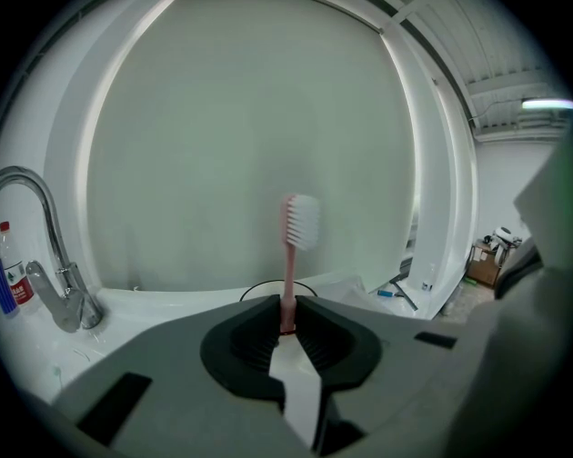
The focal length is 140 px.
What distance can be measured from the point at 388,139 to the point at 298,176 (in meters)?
0.549

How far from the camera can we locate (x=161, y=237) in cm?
29.1

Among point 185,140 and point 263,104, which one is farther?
point 263,104

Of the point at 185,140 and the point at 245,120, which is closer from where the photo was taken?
the point at 185,140

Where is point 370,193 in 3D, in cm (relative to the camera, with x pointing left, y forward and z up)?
(-34.7, 50.6, 14.9)

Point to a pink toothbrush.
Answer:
(288, 261)

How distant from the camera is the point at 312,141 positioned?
381 mm

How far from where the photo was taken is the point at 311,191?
16.11 inches

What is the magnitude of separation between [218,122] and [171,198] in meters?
0.236

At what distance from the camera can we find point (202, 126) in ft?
0.908

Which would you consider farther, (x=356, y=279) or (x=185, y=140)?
(x=185, y=140)

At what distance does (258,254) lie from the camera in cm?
39.0

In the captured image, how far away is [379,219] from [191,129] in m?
0.766

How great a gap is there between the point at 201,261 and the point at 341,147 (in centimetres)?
57.3

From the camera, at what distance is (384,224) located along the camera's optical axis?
0.580 m

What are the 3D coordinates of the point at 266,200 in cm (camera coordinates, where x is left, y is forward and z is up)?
(5.6, 36.9, 7.9)

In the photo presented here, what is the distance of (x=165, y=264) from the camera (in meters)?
0.303

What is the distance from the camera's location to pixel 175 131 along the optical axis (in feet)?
0.837
